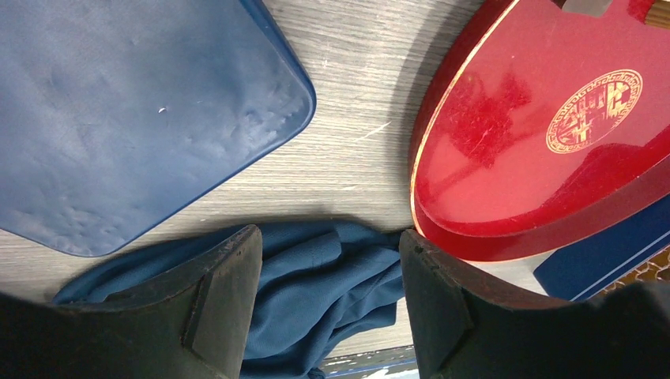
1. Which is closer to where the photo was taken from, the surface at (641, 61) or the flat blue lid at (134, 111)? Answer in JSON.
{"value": "flat blue lid at (134, 111)"}
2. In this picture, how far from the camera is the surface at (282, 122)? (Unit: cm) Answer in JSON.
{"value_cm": 18.2}
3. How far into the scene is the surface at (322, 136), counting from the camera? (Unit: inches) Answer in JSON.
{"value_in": 8.2}
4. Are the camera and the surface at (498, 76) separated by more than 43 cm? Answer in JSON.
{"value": false}
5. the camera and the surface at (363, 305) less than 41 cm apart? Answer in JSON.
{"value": true}
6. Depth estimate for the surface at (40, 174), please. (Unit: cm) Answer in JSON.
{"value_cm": 16.9}
